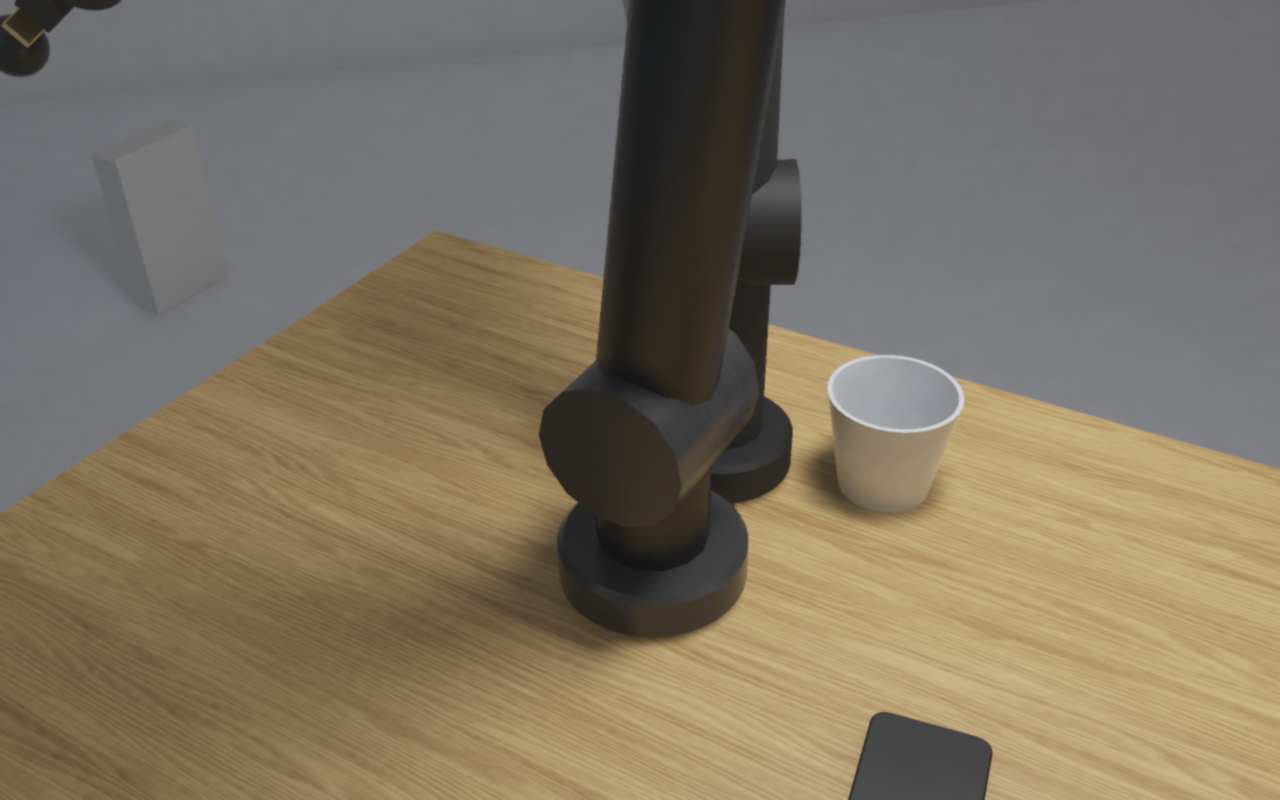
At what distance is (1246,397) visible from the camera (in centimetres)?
220.4

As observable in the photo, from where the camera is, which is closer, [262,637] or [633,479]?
[633,479]

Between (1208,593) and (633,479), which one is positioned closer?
(633,479)

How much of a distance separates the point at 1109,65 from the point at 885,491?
3214 mm

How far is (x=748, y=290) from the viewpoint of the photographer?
30.63 inches

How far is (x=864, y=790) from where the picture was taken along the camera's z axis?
25.50 inches

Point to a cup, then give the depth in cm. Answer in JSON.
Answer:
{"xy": [888, 454], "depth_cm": 80.4}

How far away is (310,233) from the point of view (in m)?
2.778

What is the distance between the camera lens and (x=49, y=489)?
877 millimetres

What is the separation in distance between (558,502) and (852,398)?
0.733 ft

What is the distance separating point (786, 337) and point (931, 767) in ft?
1.488

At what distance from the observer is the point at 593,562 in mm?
757

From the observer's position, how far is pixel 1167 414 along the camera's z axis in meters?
2.165

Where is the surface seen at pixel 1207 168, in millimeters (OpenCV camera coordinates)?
(1415, -577, 3005)

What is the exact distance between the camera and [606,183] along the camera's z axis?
117.20 inches

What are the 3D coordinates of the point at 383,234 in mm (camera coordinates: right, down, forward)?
(-590, -380, 2770)

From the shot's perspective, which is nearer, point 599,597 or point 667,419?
point 667,419

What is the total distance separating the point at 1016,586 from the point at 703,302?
0.311 m
